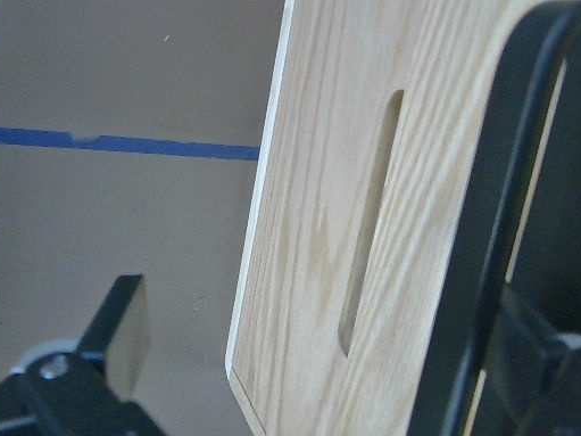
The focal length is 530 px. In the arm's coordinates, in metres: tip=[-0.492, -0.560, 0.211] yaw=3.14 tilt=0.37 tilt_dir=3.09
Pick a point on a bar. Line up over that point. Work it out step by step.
Bar: at (513, 196)
Going straight down, the gripper lands at: (174, 155)
Offset right in the image ≈ 0.028 m
Offset up in the image ≈ 0.039 m, ignoring height (the point only appears below the landing spot because of the viewpoint)
Image right, in the arm's axes = (cos(yaw), sin(yaw)) = (cos(3.14), sin(3.14)) = (-1.000, 0.002)
Image up, in the arm's axes = (-sin(yaw), cos(yaw)) = (-0.002, -1.000)
Move = offset right × image right + offset up × image up = 0.028 × (-1.000, 0.002) + 0.039 × (-0.002, -1.000) = (-0.028, -0.039) m
New position = tip + move = (-0.492, -0.560) + (-0.028, -0.039) = (-0.520, -0.599) m
Length of the move = √((-0.028)² + (-0.039)²) = 0.048 m
Lined up before moving (within 0.02 m)? 0.048 ≥ 0.02, so no
